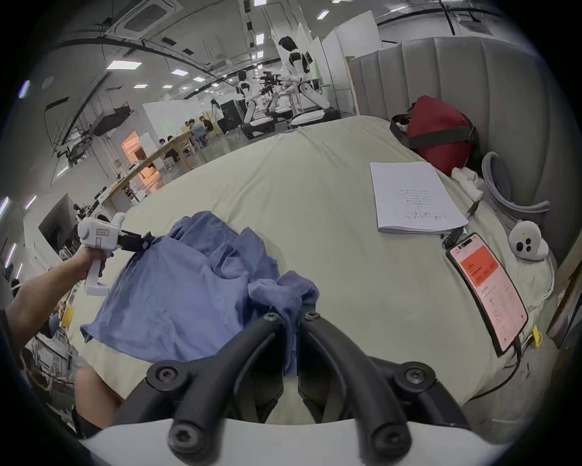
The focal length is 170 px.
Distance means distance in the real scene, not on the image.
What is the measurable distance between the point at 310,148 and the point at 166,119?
821.4 cm

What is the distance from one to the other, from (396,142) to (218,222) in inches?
21.50

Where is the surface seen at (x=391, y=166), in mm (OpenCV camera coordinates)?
(230, -152, 333)

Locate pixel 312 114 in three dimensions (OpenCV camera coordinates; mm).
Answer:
(290, -1603, 1957)

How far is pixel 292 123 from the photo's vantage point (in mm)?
2096

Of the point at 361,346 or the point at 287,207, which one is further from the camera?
the point at 287,207

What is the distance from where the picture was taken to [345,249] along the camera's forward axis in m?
0.23

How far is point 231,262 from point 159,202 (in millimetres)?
823

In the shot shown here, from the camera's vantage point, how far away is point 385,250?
0.21 m

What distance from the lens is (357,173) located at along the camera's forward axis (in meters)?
0.35

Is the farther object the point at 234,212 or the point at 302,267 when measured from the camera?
the point at 234,212

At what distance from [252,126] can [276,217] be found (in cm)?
363.0

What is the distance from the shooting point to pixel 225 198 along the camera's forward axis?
45.4 centimetres

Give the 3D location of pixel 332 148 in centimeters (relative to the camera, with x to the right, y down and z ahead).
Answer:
(13.0, -26.8, 49.5)

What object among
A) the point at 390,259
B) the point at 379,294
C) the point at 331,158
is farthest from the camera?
the point at 331,158

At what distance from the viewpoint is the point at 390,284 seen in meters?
0.18

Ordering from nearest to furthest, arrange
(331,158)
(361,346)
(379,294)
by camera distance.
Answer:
(361,346) < (379,294) < (331,158)

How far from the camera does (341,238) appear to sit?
0.25m

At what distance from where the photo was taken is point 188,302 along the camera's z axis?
21.5 centimetres

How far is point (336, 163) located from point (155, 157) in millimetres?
2090

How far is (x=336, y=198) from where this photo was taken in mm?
313

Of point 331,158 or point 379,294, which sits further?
point 331,158

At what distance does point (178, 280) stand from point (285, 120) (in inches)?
192.53
